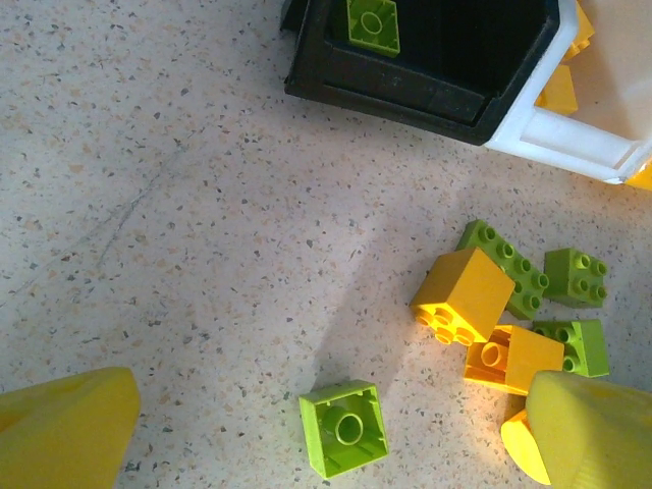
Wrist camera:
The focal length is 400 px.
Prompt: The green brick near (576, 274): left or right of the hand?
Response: right

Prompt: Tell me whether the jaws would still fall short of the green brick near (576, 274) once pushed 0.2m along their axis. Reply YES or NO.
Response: NO

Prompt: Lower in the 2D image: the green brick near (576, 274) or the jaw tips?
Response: the jaw tips

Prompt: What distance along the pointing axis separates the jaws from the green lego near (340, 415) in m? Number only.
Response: 0.052

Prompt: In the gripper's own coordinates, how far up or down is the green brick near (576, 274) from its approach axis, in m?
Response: down by 0.057

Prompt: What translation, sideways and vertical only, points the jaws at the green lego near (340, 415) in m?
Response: right by 0.004 and down by 0.071

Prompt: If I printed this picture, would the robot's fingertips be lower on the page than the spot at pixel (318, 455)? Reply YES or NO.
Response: NO

